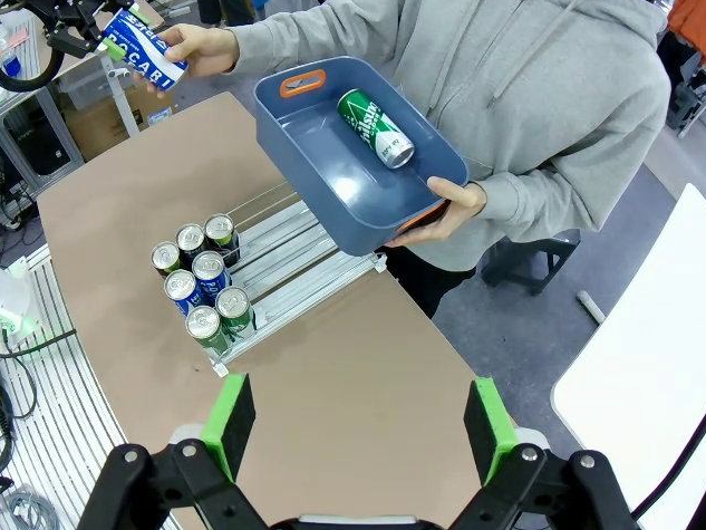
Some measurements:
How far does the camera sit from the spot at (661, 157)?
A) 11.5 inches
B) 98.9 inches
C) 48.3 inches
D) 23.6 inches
B
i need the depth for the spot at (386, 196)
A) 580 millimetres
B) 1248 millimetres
A
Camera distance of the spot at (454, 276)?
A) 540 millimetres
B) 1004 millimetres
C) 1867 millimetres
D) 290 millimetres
B
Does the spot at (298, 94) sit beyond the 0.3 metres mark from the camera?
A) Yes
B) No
A
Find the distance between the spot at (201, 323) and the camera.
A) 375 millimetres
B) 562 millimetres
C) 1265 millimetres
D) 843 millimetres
B
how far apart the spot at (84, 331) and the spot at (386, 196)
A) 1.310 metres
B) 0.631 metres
B
